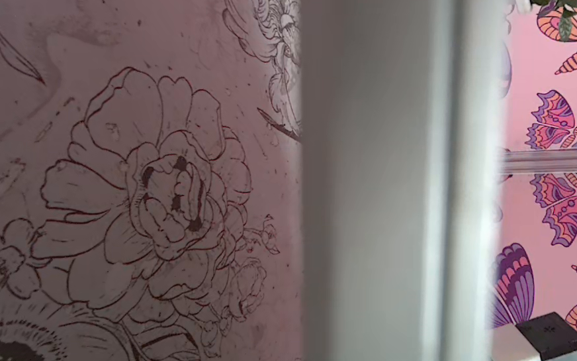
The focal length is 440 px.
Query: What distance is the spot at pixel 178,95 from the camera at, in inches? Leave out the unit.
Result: 8.4
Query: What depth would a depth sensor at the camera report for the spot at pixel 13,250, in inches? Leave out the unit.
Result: 6.4
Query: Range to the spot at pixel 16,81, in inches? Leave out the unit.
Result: 6.4
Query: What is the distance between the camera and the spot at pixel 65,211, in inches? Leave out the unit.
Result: 6.9
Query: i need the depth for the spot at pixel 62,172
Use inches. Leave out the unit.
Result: 6.9
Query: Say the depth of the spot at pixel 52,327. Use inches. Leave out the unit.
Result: 6.8
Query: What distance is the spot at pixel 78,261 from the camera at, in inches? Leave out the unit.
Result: 7.1
